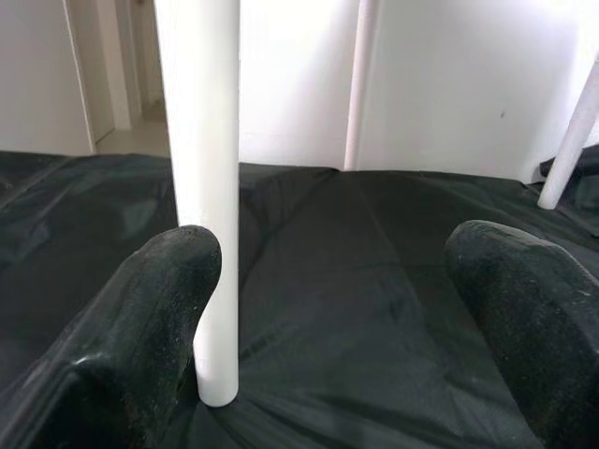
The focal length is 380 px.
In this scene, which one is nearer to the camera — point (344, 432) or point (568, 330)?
point (568, 330)

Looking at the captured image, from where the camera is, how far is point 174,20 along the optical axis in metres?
0.140

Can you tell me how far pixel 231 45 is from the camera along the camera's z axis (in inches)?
5.89

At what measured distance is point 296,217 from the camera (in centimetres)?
49.2

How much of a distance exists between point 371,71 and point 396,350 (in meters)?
0.483

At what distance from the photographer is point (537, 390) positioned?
6.6cm

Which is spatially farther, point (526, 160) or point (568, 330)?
point (526, 160)

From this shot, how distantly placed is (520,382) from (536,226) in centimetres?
61.0

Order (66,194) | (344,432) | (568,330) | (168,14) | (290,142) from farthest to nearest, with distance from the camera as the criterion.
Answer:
(290,142) → (66,194) → (344,432) → (168,14) → (568,330)

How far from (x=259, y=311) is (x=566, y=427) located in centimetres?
28.4

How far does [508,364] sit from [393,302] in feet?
0.974

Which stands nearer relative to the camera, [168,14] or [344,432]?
[168,14]

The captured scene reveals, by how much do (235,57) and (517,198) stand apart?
64.8 cm

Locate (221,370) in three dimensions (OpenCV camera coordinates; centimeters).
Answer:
(-5.0, 8.9, 22.8)

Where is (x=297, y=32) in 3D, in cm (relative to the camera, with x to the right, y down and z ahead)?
(-1.1, -30.1, 59.8)

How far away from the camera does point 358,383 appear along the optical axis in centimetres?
27.9

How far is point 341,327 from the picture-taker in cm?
32.6

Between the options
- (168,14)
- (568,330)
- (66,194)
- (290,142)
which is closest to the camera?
(568,330)

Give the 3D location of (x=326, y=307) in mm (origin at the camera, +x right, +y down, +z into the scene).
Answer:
(20, 76, 345)

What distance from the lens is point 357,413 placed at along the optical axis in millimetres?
258

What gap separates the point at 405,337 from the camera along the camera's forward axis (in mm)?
326

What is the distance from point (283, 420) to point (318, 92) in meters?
0.528

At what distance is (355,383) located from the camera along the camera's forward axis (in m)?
0.280
